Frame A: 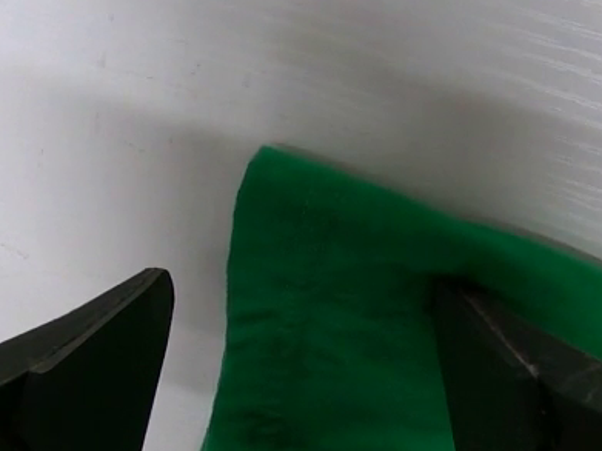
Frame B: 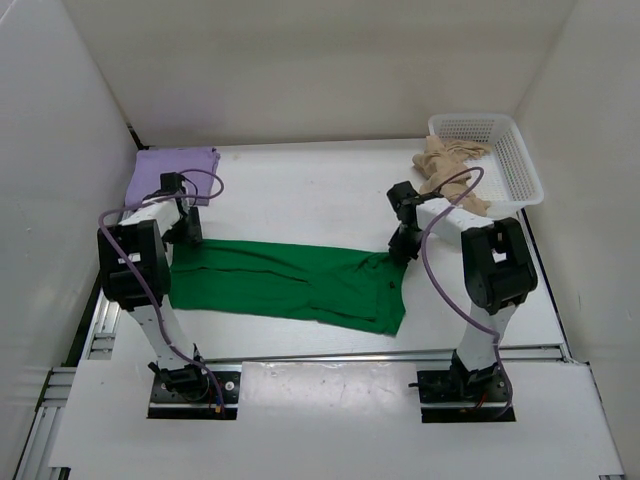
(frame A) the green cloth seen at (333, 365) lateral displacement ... 0.3 in right.
